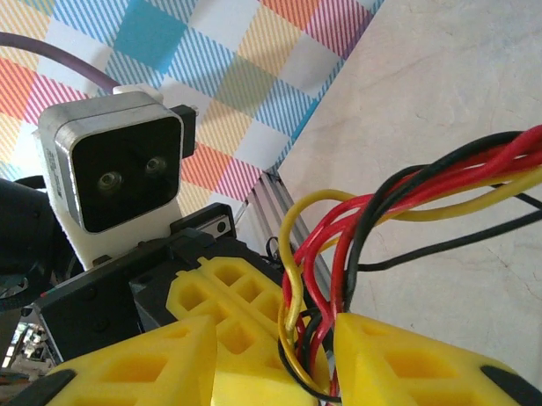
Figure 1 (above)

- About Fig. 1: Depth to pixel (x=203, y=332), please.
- About 81 mm
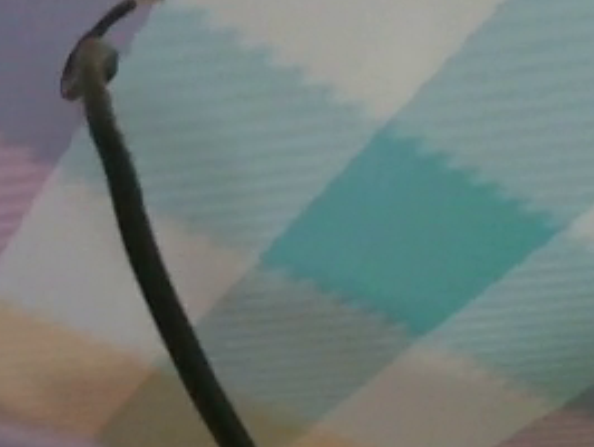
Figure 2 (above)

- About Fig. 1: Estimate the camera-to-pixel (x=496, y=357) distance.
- About 254 mm
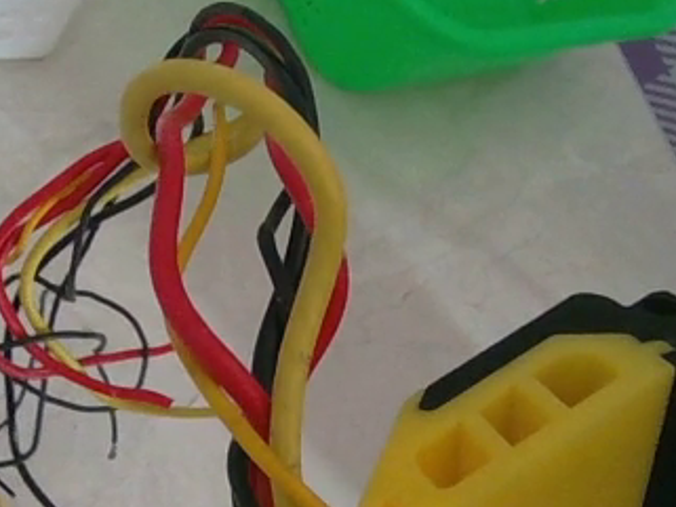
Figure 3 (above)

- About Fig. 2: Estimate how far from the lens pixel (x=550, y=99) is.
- About 297 mm
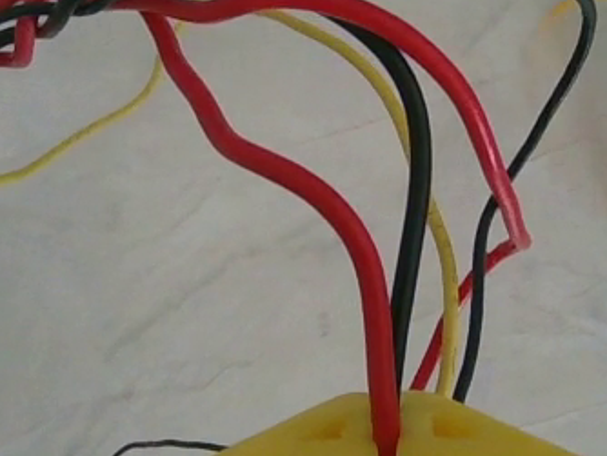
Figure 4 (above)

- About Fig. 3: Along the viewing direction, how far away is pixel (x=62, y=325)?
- About 325 mm
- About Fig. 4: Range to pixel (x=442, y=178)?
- About 367 mm
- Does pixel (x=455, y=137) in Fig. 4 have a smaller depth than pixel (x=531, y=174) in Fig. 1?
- Nope
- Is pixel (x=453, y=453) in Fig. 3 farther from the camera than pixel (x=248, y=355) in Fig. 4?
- Nope
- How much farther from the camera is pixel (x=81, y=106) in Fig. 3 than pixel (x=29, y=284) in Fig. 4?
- 82 mm
